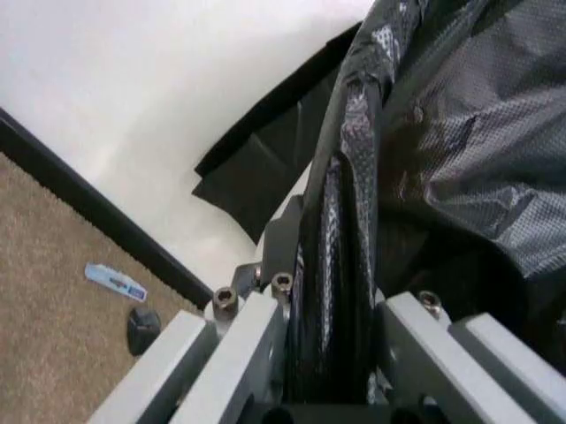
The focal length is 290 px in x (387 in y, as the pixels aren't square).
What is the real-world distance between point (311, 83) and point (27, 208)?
1.330 ft

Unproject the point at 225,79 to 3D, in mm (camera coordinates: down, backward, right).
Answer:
(-124, -354, -68)

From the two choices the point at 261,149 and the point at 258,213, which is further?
the point at 258,213

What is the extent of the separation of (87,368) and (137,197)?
7.61 inches

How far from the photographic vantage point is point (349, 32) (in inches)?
12.56

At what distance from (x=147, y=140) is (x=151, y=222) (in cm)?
12.4

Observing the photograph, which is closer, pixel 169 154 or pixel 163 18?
pixel 163 18

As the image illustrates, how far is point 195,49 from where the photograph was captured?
1.092 ft

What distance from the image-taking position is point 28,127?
14.81 inches

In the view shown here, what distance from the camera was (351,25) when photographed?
326 mm

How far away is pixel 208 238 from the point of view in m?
0.507

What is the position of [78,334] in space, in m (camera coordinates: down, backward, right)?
(0.127, -0.401, -0.284)

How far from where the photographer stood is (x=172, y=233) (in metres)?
0.496

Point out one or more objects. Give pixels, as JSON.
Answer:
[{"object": "bag", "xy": [442, 132]}]

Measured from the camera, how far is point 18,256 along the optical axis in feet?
1.216

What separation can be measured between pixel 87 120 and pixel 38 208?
0.130m

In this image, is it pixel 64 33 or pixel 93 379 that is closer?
pixel 64 33

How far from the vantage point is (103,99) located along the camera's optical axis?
14.16 inches
